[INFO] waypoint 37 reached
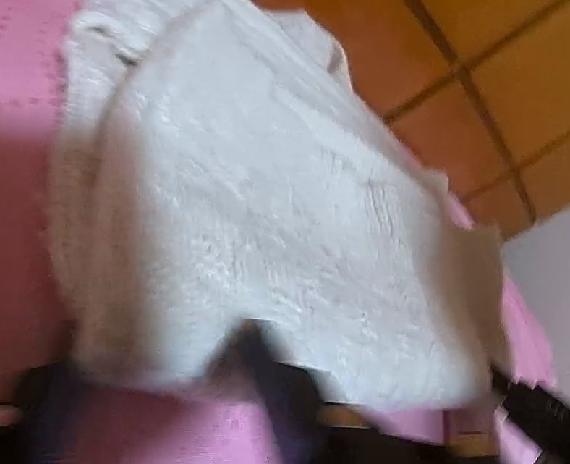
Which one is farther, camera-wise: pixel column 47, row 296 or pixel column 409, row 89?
Pixel column 409, row 89

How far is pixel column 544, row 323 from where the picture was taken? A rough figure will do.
114 cm

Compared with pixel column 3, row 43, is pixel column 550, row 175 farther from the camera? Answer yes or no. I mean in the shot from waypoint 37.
Yes

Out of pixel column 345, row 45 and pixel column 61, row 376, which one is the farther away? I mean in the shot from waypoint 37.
Pixel column 345, row 45

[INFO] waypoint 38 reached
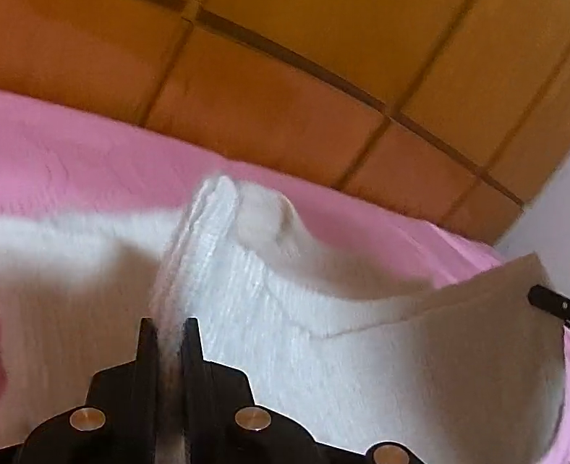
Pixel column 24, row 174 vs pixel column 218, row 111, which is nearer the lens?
Pixel column 24, row 174

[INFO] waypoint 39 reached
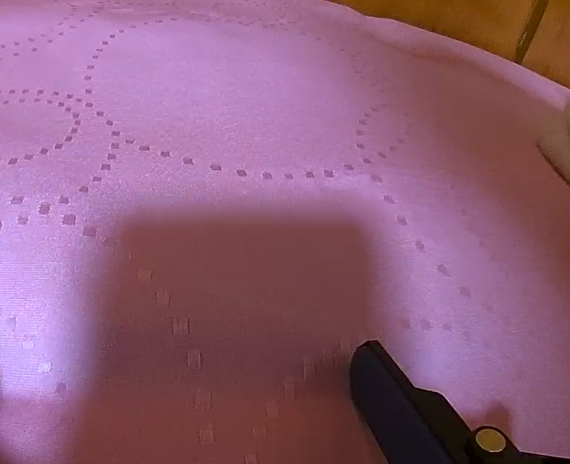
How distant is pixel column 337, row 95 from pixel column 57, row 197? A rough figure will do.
16 cm

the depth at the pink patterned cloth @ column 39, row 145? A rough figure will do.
15 cm

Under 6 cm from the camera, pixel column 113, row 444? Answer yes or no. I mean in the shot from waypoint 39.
No

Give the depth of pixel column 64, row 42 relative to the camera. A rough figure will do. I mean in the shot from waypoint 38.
42 cm

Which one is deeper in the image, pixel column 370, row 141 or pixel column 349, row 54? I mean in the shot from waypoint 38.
Pixel column 370, row 141

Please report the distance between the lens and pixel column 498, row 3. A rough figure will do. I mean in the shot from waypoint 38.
65 cm

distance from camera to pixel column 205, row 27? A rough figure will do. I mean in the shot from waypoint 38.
49 cm

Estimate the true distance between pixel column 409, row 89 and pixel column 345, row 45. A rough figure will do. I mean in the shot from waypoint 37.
16 cm

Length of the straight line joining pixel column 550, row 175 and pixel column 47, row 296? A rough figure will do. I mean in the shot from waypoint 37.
121 cm

